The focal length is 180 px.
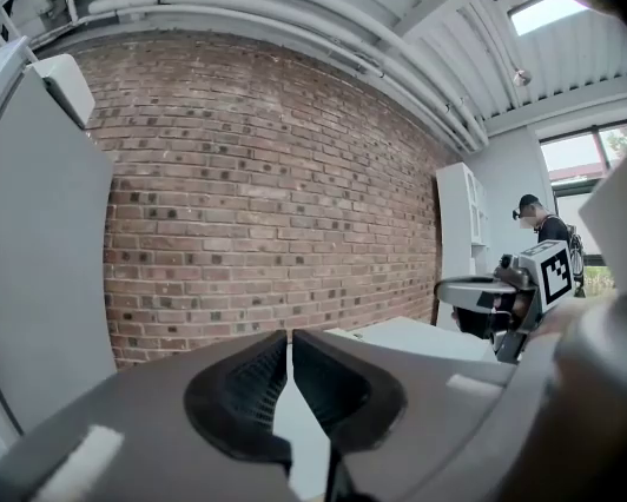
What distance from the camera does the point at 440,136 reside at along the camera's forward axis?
175.0 centimetres

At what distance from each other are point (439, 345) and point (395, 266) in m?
0.555

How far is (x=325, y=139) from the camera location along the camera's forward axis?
894mm

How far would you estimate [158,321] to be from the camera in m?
0.520

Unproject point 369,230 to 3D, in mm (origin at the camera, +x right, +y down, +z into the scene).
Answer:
(333, -120, 1041)

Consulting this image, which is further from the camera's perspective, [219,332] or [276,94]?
[276,94]

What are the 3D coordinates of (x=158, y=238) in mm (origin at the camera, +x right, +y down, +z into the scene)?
(-582, -42, 524)

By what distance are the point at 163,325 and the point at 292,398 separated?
555mm

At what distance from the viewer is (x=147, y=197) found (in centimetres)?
49.5

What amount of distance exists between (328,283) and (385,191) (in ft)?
2.397

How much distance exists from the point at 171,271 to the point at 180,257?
6.8cm

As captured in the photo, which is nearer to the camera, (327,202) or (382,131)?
(327,202)

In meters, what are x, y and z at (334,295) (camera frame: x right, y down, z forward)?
(0.109, 0.229, 0.917)

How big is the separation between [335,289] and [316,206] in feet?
1.417

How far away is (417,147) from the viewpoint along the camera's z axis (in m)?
1.409

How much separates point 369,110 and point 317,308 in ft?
4.620

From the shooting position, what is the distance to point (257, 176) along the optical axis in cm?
71.4

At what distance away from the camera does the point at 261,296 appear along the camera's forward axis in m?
0.730

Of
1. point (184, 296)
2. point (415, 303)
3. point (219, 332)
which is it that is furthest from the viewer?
point (415, 303)

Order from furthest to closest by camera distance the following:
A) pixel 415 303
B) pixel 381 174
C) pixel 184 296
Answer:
pixel 415 303, pixel 381 174, pixel 184 296

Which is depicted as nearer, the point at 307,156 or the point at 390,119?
the point at 307,156

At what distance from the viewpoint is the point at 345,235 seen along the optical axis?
0.951 meters

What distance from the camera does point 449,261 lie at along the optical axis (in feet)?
4.428
